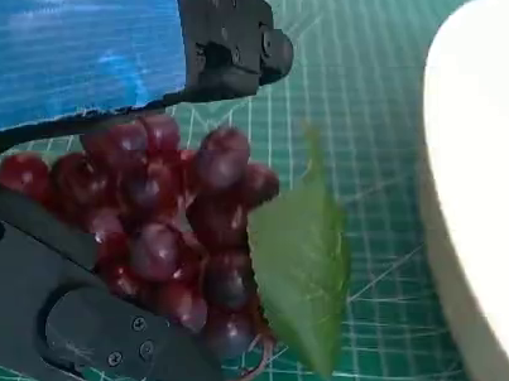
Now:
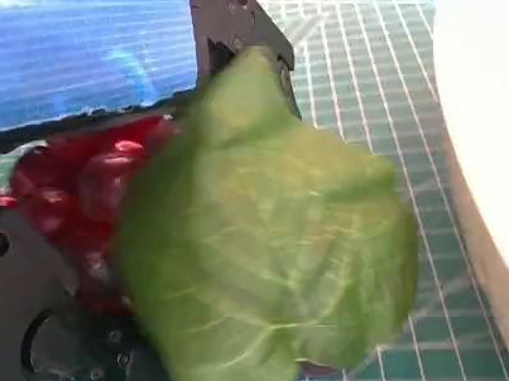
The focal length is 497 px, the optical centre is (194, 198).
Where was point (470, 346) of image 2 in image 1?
[415, 302]
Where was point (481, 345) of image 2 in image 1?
[423, 302]
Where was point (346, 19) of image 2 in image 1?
[339, 20]
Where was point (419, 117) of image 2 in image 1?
[393, 122]
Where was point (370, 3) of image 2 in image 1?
[360, 7]
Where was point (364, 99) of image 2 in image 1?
[351, 98]
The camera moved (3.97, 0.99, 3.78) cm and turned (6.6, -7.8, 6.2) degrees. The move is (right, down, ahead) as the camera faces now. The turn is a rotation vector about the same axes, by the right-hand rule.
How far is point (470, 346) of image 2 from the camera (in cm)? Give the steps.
In image 1: (415, 302)
Lens distortion: small
Without the rotation = (415, 302) rotated by (-6.6, 7.8, -6.2) degrees = (525, 343)
Parallax in x = 525 − 470 = 55 px
Pixels from centre = 525 − 194 = 331 px
Depth = (focal length × move right − pixels from centre × move ahead) / parallax = (497 × 3.97 − 331 × 3.78) / 55 = (1973.09 − 1251.18) / 55 = 721.91 / 55 = 13.1 cm
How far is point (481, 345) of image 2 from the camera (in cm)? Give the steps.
In image 1: (423, 302)
Lens distortion: small
Without the rotation = (423, 302) rotated by (-6.6, 7.8, -6.2) degrees = (534, 342)
Parallax in x = 534 − 481 = 53 px
Pixels from centre = 534 − 194 = 340 px
Depth = (focal length × move right − pixels from centre × move ahead) / parallax = (497 × 3.97 − 340 × 3.78) / 53 = (1973.09 − 1285.2) / 53 = 687.89 / 53 = 13.0 cm
